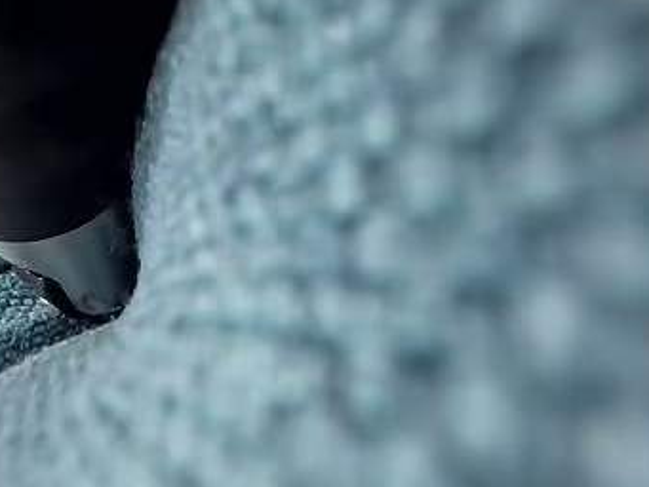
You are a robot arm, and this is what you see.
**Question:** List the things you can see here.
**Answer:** Blue-green textured fabric and a black object with a grey tip, possibly part of the gripper.

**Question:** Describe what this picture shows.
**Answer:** A very close, partly blurred view of a pale blue-green textured fabric, with a dark object with a grey tip pressed against it at the left.

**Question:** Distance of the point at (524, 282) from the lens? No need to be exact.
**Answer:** Depth: 0.05 m.

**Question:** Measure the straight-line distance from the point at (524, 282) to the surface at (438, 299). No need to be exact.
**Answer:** About 0.01 m, straight-line.

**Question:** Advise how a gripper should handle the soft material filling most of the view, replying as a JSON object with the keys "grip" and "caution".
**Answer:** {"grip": "pinch a raised fold gently between the fingers", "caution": "avoid snagging or pulling the textured surface"}

